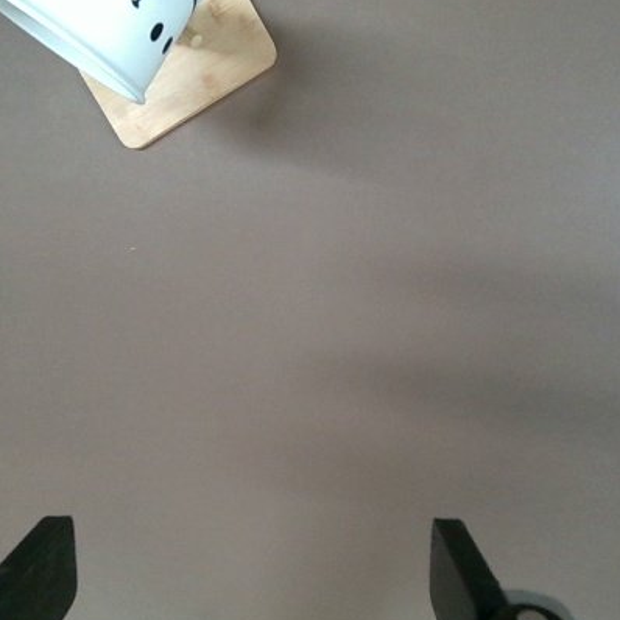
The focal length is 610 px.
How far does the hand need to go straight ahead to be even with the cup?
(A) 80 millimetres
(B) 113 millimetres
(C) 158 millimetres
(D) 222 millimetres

B

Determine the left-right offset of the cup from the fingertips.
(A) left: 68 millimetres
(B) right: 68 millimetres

A

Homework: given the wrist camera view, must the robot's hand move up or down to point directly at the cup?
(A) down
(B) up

B

